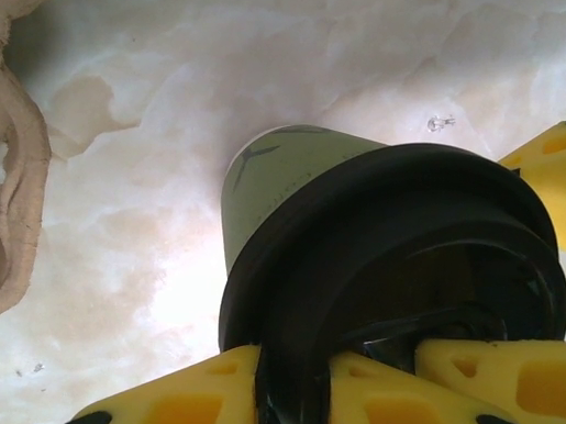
Looking at the surface at <97, 376> and the surface at <193, 368>, the one further back is the surface at <97, 376>.
Along the camera's viewing axis, the surface at <528, 421> is 2.6 inches out.
The distance from the camera to the surface at <197, 200> is 7.9 inches.
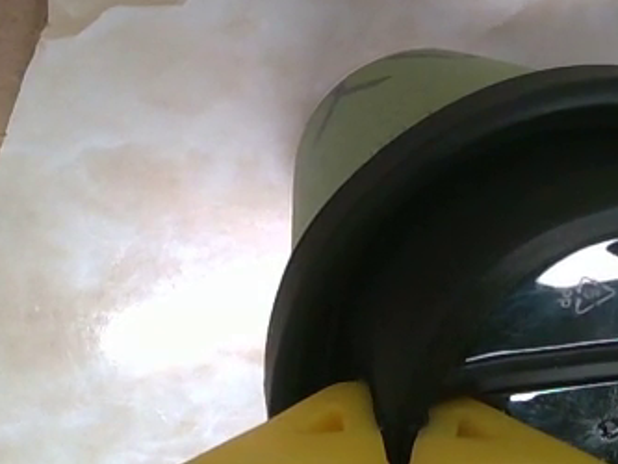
Looking at the surface at <67, 283> and the surface at <464, 108>, the one further back is the surface at <67, 283>.
Along the camera's viewing axis, the surface at <195, 192> is 7.9 inches out.
The distance from the camera to the surface at <205, 249> is 8.1 inches.
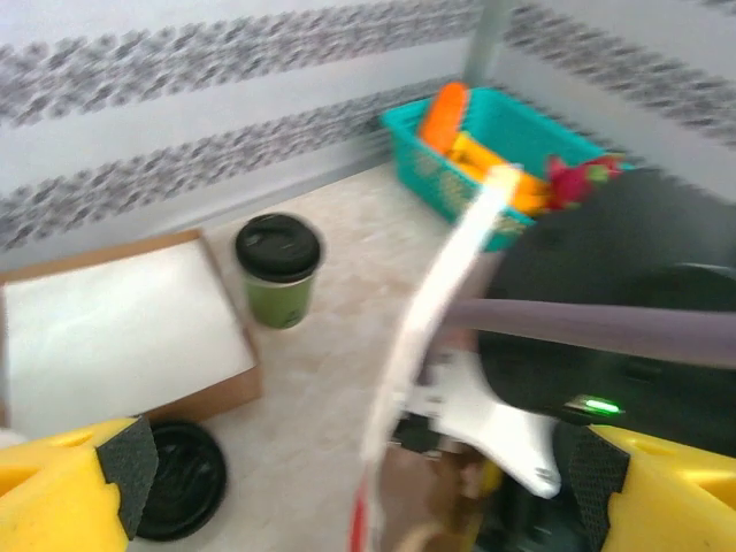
Looking at the surface at <137, 171> and the surface at <338, 490>, the one further back is the surface at <137, 171>.
Along the camera's viewing axis, the surface at <683, 189> is 4.4 inches out.
The distance from the camera to the surface at <386, 208> is 27.2 inches.
